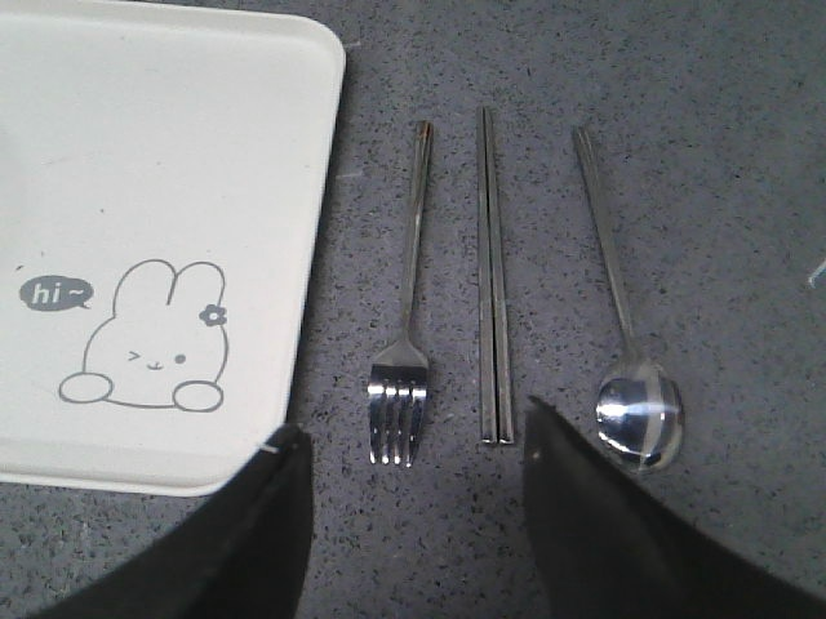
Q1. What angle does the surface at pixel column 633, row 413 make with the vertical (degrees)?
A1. Approximately 84 deg

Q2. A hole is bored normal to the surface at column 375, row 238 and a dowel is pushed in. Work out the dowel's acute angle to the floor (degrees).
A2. Approximately 90 deg

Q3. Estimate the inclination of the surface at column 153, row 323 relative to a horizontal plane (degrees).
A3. Approximately 0 deg

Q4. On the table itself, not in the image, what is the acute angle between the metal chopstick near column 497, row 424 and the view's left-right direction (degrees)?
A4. Approximately 88 deg

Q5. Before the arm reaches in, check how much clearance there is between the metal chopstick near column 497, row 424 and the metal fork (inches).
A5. Approximately 1 inch

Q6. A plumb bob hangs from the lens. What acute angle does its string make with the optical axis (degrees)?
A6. Approximately 27 deg

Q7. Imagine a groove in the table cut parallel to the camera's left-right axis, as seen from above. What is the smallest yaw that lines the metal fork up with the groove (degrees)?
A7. Approximately 88 deg

